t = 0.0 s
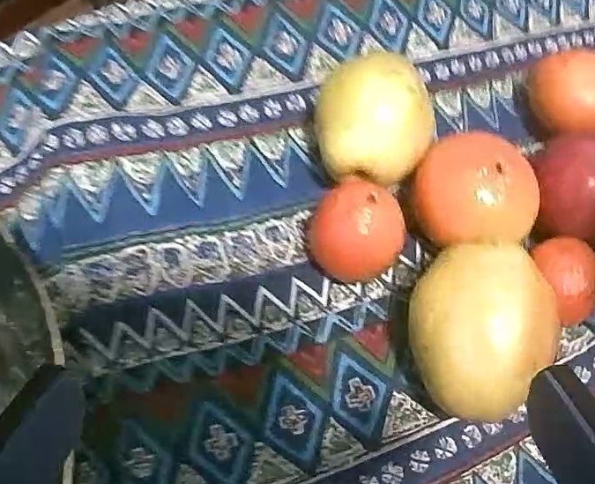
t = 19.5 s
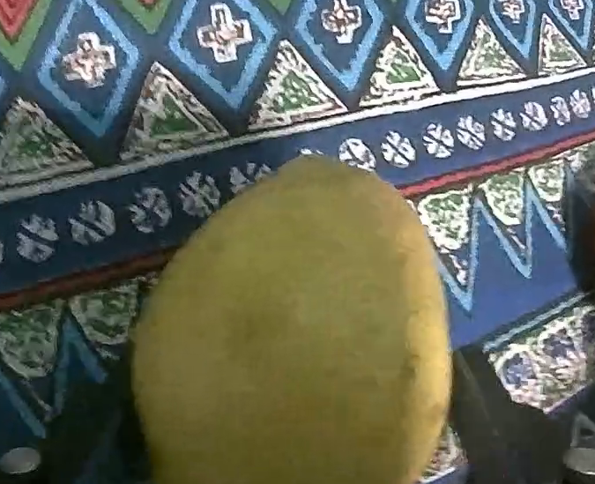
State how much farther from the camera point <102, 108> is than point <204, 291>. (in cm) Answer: 4.4 cm
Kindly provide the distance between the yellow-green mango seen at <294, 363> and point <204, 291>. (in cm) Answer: 1.9 cm
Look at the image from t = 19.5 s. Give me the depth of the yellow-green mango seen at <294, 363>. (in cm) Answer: 8.0 cm
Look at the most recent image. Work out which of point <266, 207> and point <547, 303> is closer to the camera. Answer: point <266, 207>
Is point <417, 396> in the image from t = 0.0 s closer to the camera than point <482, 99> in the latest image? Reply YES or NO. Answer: NO
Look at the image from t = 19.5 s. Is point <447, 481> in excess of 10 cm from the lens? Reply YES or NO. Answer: YES
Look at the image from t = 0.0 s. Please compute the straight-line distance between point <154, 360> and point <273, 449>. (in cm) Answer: 6.5 cm
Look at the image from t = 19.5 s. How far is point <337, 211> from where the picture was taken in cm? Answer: 8.9 cm
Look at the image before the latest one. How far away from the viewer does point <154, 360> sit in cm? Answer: 23.1 cm
